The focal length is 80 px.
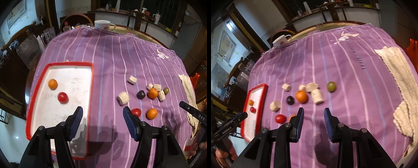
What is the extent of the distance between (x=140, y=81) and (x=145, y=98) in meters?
0.068

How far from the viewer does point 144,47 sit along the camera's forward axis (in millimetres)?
419

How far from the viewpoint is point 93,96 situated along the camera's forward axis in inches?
9.27

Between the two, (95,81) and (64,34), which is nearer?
(95,81)

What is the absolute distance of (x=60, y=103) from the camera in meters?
0.215

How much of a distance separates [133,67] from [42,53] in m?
0.473

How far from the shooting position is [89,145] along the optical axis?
0.538 ft

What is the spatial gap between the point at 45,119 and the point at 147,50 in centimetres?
60.5

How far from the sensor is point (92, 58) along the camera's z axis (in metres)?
0.311

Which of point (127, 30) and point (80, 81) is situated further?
point (127, 30)

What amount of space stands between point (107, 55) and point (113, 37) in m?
0.218

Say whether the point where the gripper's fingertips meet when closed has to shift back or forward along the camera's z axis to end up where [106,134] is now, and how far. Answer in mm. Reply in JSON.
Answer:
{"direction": "forward", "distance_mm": 52}

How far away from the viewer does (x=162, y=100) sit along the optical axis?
0.225 meters

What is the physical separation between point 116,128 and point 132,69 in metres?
0.225

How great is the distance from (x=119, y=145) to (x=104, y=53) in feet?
1.170

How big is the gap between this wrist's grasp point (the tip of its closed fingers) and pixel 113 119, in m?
0.095

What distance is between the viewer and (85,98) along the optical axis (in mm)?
230

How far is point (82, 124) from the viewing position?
19.2 cm

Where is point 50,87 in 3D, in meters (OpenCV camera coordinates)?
(-0.190, 0.003, 0.239)

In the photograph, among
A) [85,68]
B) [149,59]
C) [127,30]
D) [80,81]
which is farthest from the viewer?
[127,30]

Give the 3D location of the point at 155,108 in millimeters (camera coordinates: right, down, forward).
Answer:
(175, 72, 218)

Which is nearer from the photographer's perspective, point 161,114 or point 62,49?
point 161,114

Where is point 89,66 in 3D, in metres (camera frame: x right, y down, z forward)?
(-0.048, -0.074, 0.280)

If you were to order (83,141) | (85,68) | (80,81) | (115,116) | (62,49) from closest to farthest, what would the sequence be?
(83,141)
(115,116)
(80,81)
(85,68)
(62,49)

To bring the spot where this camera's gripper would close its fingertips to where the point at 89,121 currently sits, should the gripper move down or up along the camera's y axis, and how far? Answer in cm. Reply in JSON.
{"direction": "down", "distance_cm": 5.8}

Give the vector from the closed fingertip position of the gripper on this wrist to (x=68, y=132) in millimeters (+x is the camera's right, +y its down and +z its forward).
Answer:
(-34, 11, -67)

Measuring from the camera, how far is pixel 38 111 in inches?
7.59
